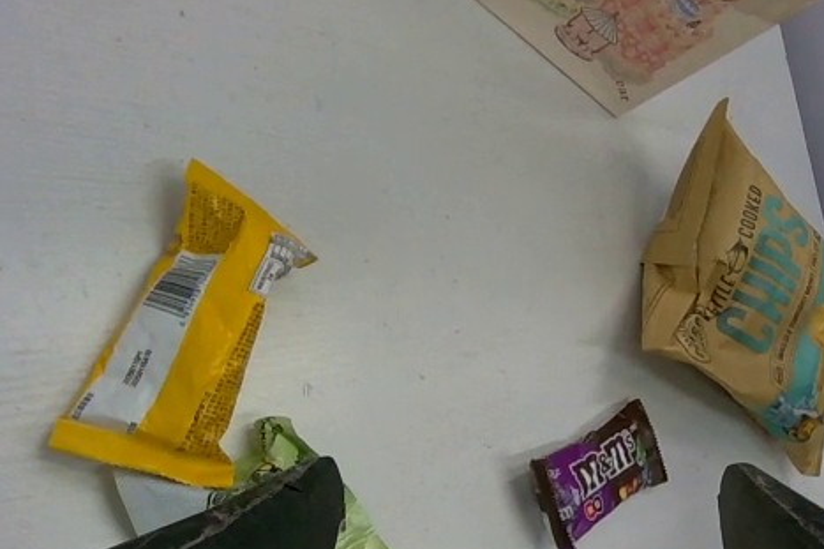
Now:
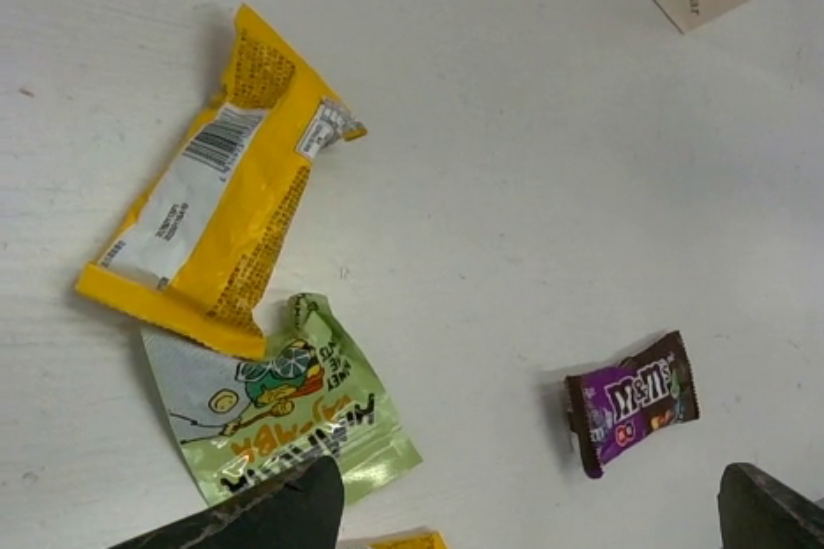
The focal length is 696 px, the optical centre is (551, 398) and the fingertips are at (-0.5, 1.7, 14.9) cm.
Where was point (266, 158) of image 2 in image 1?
[222, 299]
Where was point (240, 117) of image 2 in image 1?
[196, 263]
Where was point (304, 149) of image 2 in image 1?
[257, 287]
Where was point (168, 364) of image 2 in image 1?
[142, 504]
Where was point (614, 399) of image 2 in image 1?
[580, 476]
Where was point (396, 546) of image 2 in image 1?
out of view
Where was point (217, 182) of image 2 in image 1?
[178, 327]
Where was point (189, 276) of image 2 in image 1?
[157, 418]
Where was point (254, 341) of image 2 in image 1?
[224, 469]
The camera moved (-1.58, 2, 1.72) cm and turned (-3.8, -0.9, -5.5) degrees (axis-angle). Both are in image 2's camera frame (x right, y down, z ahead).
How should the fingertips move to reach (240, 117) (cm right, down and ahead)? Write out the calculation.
Same point in image 1: (196, 263)
Lens distortion: small
Without the rotation = (196, 263) rotated by (3.8, 0.9, 5.5) degrees = (221, 182)
Parallax in y = 182 - 117 = 65 px
Pixels from centre = 182 - 398 = -216 px
Depth = (focal length × move down - pixels from centre × move ahead) / parallax = (696 × 2 - (-216) × 1.72) / 65 = (1392 - (-371.52)) / 65 = 1763.52 / 65 = 27.1 cm
Right of the camera ≈ -12.2 cm
Down from the camera ≈ -11.1 cm
From the fingertips = (right, down, depth) - fingertips = (-12.2, -11.1, 27.1) - (-0.5, 1.7, 14.9) = (-11.7, -12.8, 12.2) cm
Between the fingers? no
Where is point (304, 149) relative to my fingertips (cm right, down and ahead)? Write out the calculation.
Same point in image 1: (257, 287)
Lens distortion: small
Without the rotation = (257, 287) rotated by (3.8, 0.9, 5.5) degrees = (280, 212)
Parallax in y = 212 - 149 = 63 px
Pixels from centre = 212 - 398 = -186 px
Depth = (focal length × move down - pixels from centre × move ahead) / parallax = (696 × 2 - (-186) × 1.72) / 63 = (1392 - (-319.92)) / 63 = 1711.92 / 63 = 27.2 cm
Right of the camera = (x - centre x) × depth / focal length = (304 - 551) × 27.2 / 696 = -9.7 cm
Down from the camera = (y - centre y) × depth / focal length = (149 - 398) × 27.2 / 696 = -9.7 cm
From the fingertips = (right, down, depth) - fingertips = (-9.7, -9.7, 27.2) - (-0.5, 1.7, 14.9) = (-9.2, -11.4, 12.3) cm
Between the fingers? no
